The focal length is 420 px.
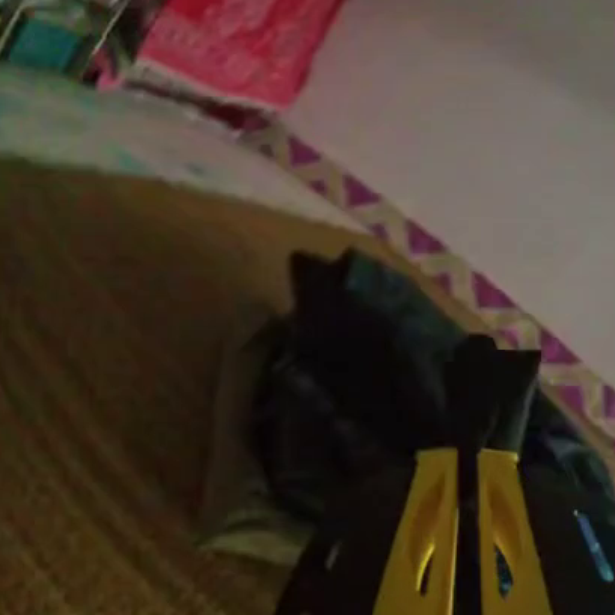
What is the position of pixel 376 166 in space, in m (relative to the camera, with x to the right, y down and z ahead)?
(0.337, -0.802, 2.423)

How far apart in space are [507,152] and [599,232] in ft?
2.165

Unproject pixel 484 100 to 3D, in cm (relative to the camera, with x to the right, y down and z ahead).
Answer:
(85.5, -121.2, 218.5)

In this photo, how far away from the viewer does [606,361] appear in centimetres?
189.4

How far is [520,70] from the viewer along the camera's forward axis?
6.883 ft

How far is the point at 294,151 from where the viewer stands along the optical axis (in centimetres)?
261.1

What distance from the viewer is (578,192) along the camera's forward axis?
1.966m

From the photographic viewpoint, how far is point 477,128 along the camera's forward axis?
2.201m

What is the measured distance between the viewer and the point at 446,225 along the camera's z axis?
226.0 centimetres

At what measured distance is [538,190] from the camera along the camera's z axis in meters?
2.059

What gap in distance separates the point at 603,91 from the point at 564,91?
218mm

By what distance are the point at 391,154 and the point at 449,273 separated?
0.763m

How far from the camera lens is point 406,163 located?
2.356m

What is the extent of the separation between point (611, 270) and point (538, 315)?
1.556 feet

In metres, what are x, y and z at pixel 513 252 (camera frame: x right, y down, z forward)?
(1.049, -0.338, 2.111)

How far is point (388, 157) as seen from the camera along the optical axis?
2.398 meters

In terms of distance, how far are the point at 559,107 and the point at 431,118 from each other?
2.298 ft
